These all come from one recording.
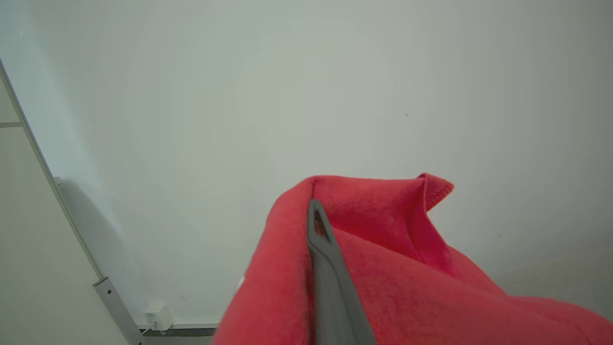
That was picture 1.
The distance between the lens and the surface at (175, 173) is 70.8 centimeters.
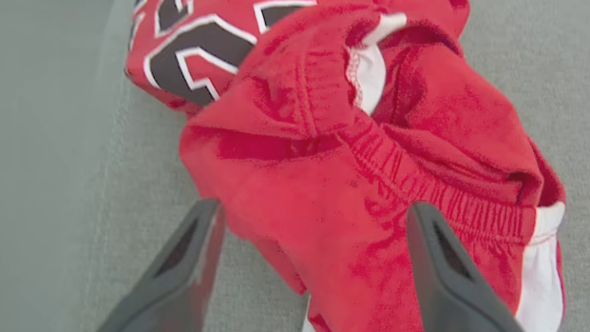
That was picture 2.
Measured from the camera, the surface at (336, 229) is 17.5 centimeters away.
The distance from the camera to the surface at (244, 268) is 22.5 centimeters.
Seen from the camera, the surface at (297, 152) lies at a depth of 18.0 centimeters.
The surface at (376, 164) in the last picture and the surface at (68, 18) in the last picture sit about 61.7 centimeters from each other.
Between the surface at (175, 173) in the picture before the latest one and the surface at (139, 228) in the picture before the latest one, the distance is 28.7 centimeters.
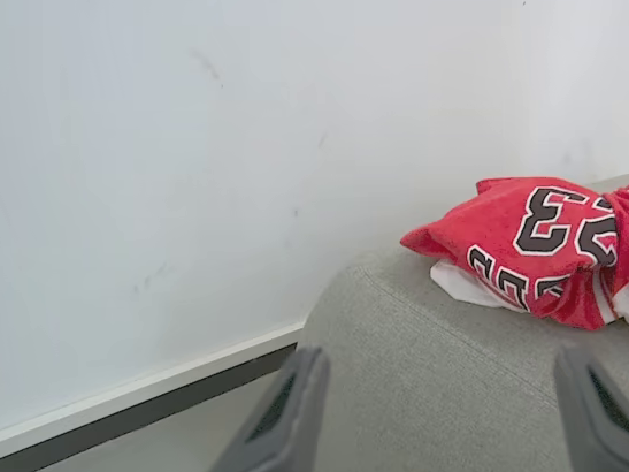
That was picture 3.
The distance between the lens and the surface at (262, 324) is 80.2 centimeters.
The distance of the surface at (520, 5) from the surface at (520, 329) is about 64.7 centimeters.
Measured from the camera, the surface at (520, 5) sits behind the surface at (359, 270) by 36.0 centimeters.
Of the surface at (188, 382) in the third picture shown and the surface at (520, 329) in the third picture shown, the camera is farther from the surface at (188, 382) in the third picture shown.
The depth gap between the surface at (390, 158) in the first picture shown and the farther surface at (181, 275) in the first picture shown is 28.4 centimeters.
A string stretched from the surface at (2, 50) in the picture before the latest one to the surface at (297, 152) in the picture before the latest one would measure 58.8 centimeters.
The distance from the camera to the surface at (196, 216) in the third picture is 66.6 centimeters.
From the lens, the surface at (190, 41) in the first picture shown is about 57.4 centimeters away.
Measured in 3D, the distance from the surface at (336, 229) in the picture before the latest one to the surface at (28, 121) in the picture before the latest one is 53.2 centimeters.
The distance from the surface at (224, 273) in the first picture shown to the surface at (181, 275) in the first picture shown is 18.2 centimeters.
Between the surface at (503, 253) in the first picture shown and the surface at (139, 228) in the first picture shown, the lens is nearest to the surface at (503, 253) in the first picture shown.
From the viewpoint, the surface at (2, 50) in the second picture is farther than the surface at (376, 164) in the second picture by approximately 43.2 centimeters.
